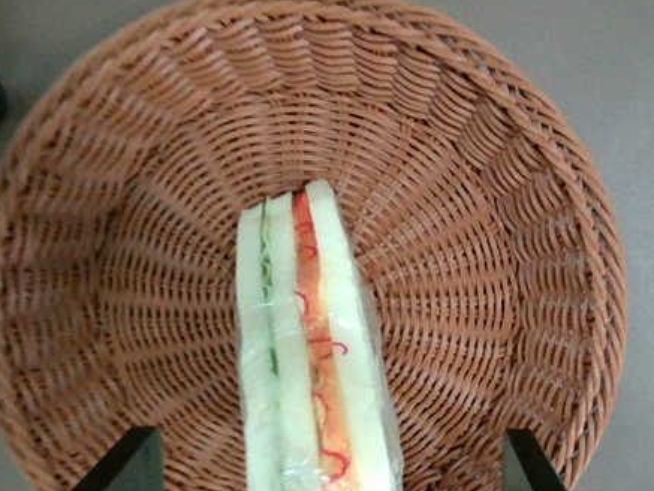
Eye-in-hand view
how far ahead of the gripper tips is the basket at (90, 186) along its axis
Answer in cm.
approximately 12.7cm

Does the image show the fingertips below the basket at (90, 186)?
yes

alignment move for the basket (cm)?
12.6cm to the left, then 6.5cm up

